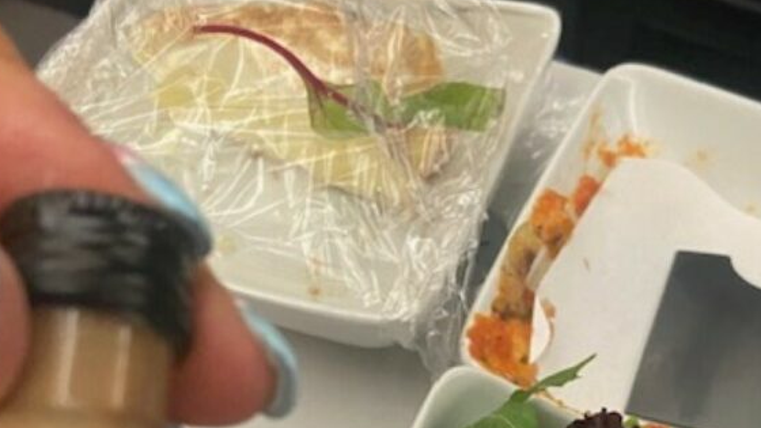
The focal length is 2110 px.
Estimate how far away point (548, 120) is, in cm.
59.9
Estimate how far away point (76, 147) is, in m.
0.376
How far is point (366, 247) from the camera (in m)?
0.541
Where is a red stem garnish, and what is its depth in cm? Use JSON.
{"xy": [298, 67], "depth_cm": 55.7}
